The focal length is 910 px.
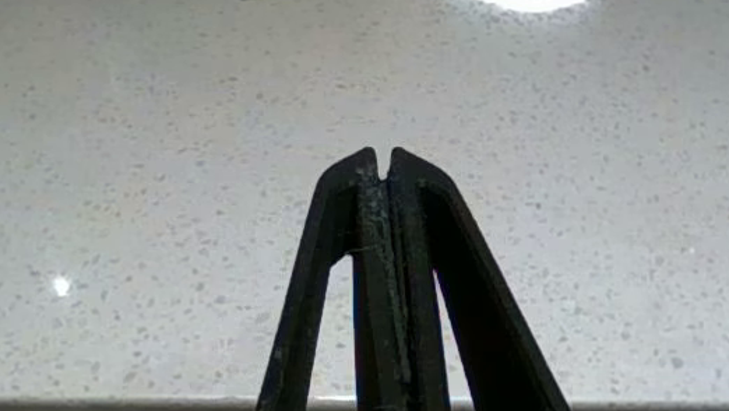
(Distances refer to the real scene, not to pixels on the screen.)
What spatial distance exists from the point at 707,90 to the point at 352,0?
0.650 ft

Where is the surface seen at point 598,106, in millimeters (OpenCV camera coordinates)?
(118, -49, 471)

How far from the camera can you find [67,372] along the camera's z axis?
1.089ft

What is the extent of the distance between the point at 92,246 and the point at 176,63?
0.430 ft

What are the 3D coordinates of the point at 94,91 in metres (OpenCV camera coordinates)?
(-0.136, -0.057, 0.447)

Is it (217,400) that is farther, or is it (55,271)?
(55,271)

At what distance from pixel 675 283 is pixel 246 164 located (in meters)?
0.195

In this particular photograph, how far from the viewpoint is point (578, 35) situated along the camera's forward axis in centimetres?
51.5

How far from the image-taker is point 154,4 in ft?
1.656

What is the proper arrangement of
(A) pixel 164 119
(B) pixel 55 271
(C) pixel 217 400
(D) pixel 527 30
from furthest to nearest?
1. (D) pixel 527 30
2. (A) pixel 164 119
3. (B) pixel 55 271
4. (C) pixel 217 400

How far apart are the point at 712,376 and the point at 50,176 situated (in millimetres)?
291

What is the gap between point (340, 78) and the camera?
0.470m

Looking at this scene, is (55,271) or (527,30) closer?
(55,271)

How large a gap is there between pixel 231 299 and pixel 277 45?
0.176 meters

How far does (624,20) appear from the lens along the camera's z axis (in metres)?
0.530

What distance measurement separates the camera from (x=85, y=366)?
0.335 metres

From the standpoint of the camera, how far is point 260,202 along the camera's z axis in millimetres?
402

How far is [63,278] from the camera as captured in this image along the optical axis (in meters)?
0.363

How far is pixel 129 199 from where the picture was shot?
397 millimetres

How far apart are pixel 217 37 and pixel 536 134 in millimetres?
177

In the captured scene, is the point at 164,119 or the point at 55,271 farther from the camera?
the point at 164,119

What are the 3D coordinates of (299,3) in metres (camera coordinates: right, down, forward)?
(-0.038, -0.114, 0.518)

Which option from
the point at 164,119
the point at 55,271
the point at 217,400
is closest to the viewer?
the point at 217,400
